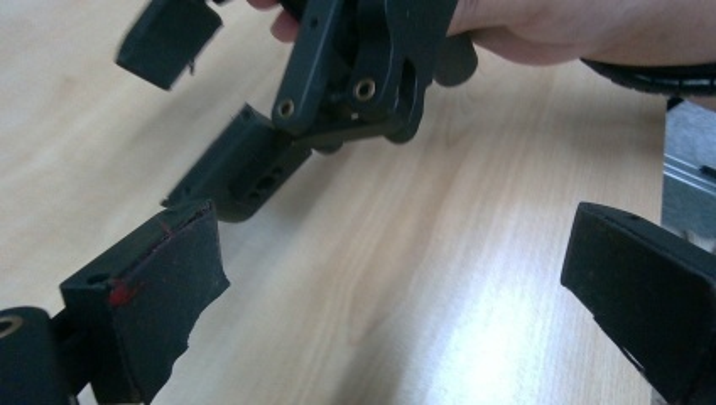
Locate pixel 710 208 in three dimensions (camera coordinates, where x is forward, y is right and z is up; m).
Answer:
(0.940, 0.908, -0.014)

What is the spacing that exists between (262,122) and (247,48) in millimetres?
180

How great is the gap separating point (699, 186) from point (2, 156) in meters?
1.333

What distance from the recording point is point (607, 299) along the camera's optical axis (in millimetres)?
79

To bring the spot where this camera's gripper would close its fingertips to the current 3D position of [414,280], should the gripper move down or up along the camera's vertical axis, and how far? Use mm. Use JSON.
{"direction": "down", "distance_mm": 30}

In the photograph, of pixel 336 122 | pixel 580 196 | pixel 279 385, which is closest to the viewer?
pixel 336 122

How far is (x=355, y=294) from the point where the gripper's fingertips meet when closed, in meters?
0.067

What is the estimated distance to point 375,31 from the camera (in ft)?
0.310

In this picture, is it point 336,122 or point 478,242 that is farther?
point 478,242

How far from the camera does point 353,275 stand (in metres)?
0.174

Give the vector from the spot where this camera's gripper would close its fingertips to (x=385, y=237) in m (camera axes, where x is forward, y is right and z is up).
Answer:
(0.072, 0.004, -0.010)

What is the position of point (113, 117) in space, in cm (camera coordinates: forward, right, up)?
(21.0, -14.1, 4.9)

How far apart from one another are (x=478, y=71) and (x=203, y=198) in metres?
0.222

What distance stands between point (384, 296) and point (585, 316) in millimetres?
97

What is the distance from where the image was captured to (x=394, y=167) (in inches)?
8.21

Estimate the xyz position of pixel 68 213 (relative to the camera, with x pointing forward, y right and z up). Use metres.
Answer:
(0.177, -0.141, -0.005)

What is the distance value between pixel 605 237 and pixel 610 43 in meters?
0.138

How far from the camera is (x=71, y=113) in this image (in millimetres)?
208

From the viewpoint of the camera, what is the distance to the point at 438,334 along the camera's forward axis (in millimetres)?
163

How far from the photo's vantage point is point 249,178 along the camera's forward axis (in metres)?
0.106

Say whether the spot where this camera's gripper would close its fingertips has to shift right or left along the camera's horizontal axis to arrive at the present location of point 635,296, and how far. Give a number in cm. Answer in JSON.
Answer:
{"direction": "right", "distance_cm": 4.6}

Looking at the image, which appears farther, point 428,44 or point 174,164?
point 174,164

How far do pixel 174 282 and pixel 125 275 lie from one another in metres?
0.013

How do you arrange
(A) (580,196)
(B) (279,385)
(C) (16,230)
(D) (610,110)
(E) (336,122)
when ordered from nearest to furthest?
(E) (336,122)
(B) (279,385)
(C) (16,230)
(A) (580,196)
(D) (610,110)

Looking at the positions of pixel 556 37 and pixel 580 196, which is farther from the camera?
pixel 580 196

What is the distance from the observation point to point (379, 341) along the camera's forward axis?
16.0 cm

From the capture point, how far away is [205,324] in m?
0.157
